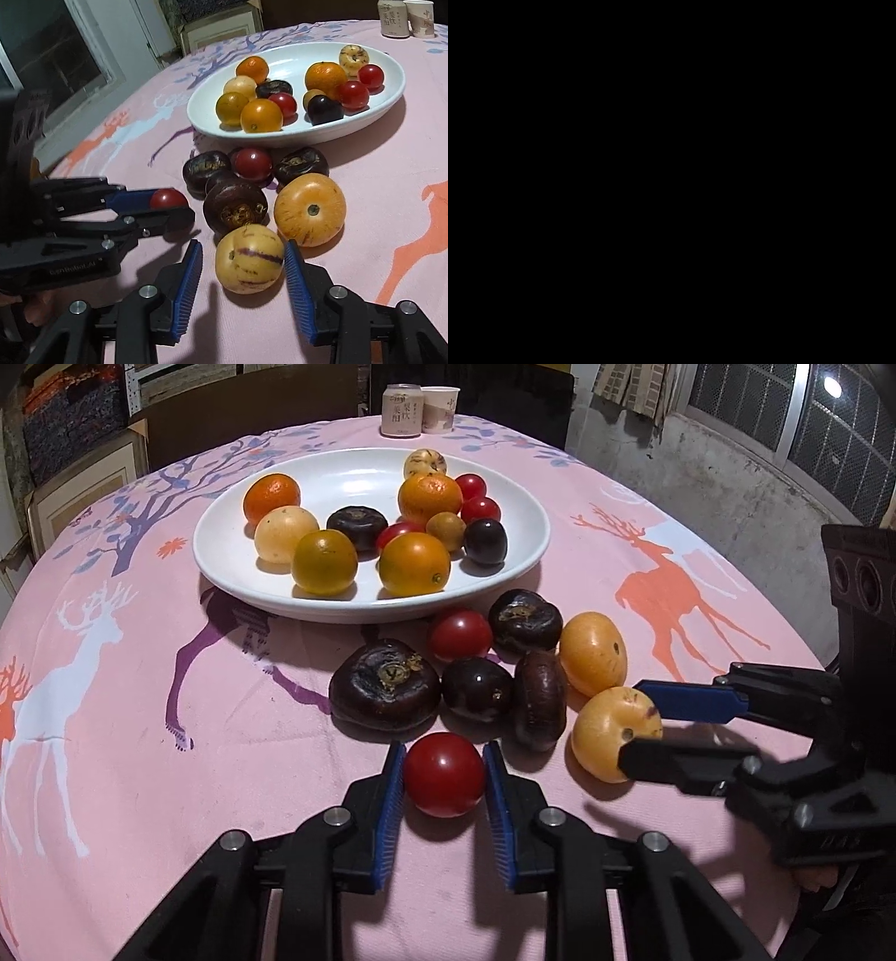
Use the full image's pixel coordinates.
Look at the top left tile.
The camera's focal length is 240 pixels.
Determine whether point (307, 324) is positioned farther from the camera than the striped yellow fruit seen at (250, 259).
No
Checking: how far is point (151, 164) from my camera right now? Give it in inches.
11 inches
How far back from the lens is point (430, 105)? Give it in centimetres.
18 centimetres
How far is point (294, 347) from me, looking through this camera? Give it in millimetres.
99 millimetres
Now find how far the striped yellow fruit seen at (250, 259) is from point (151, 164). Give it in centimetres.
21 centimetres
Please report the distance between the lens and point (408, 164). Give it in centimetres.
15 centimetres
